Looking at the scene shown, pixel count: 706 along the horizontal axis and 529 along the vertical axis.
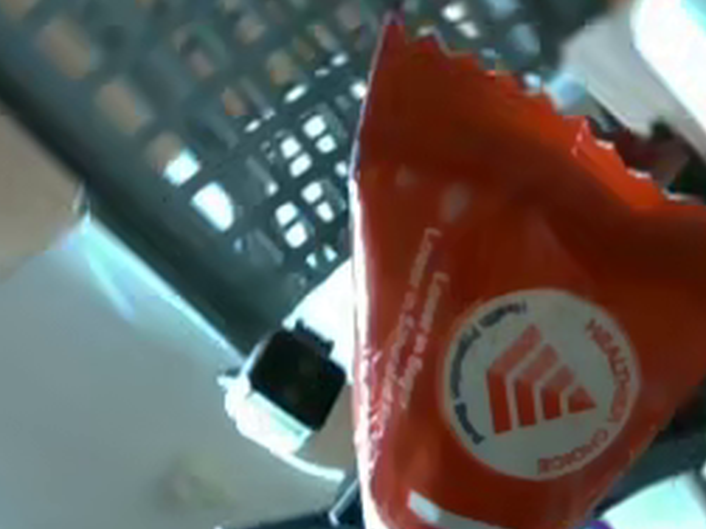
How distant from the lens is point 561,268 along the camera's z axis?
0.237 ft

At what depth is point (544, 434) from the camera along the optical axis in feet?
0.233

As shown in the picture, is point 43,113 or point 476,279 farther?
point 43,113

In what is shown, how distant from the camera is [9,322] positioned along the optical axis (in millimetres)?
2633

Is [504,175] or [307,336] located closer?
[504,175]

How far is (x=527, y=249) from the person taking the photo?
7.3 centimetres

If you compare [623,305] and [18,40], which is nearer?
[623,305]

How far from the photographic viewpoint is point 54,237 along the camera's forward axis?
99.8 cm

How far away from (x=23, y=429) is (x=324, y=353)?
8.552ft

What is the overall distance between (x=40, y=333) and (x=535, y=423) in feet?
9.077

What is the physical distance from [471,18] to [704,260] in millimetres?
412

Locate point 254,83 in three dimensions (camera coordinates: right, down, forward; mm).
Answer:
(-46, -87, 445)

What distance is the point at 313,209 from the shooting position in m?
0.490

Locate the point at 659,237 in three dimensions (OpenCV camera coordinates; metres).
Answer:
(0.025, -0.002, 0.073)

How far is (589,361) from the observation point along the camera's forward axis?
7.1cm

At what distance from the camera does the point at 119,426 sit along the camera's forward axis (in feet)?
9.640

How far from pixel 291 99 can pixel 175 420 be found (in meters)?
2.667

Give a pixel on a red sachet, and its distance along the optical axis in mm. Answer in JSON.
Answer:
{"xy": [507, 375], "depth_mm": 72}
